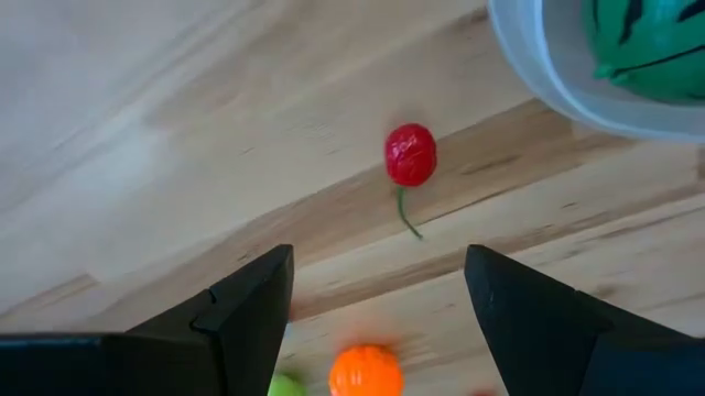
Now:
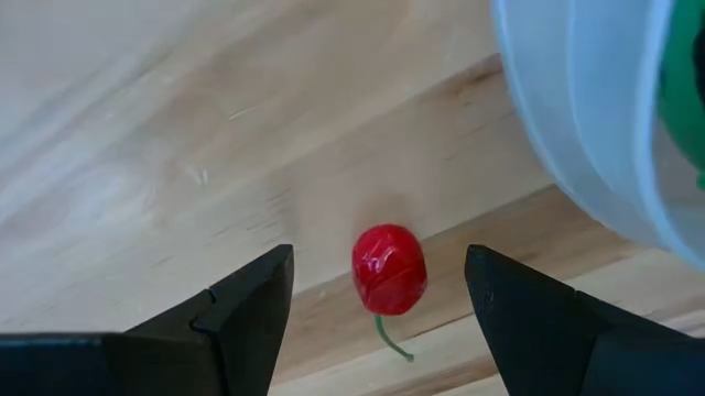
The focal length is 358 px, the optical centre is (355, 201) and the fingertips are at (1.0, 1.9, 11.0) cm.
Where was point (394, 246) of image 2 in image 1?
[414, 139]
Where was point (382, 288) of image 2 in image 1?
[404, 163]
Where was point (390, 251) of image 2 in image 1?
[413, 139]
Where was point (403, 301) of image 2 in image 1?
[422, 175]
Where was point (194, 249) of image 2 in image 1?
[269, 141]
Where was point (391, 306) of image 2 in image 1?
[413, 178]
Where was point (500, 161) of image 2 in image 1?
[494, 80]
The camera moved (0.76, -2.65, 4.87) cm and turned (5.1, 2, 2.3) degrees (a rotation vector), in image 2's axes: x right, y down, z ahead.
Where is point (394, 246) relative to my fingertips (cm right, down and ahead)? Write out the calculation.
Match in image 1: (414, 139)
Lens distortion: small
With the camera's turn undone = (414, 139) rotated by (-5.1, -2, -2.3) degrees = (399, 170)
Parallax in y = 170 - 246 = -76 px
Pixels from centre = 170 - 201 = -31 px
Depth = (focal length * move down - pixels from centre * move ahead) / parallax = (358 * (-2.65) - (-31) * 4.87) / (-76) = (-948.7 - (-150.97)) / (-76) = -797.73 / (-76) = 10.5 cm
Right of the camera = (x - centre x) * depth / focal length = (394 - 355) * 10.5 / 358 = 1.1 cm
Down from the camera = (y - centre y) * depth / focal length = (246 - 201) * 10.5 / 358 = 1.3 cm
From the fingertips = (right, down, depth) - fingertips = (1.1, 1.3, 10.5) - (1.0, 1.9, 11.0) = (0.1, -0.6, -0.5) cm
Between the fingers? yes
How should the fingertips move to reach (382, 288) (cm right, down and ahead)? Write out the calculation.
Match in image 1: (404, 163)
Lens distortion: small
With the camera's turn undone = (404, 163) rotated by (-5.1, -2, -2.3) degrees = (390, 193)
Parallax in y = 193 - 288 = -95 px
Pixels from centre = 193 - 201 = -8 px
Depth = (focal length * move down - pixels from centre * move ahead) / parallax = (358 * (-2.65) - (-8) * 4.87) / (-95) = (-948.7 - (-38.96)) / (-95) = -909.74 / (-95) = 9.6 cm
Right of the camera = (x - centre x) * depth / focal length = (382 - 355) * 9.6 / 358 = 0.7 cm
Down from the camera = (y - centre y) * depth / focal length = (288 - 201) * 9.6 / 358 = 2.3 cm
From the fingertips = (right, down, depth) - fingertips = (0.7, 2.3, 9.6) - (1.0, 1.9, 11.0) = (-0.3, 0.4, -1.4) cm
Between the fingers? yes
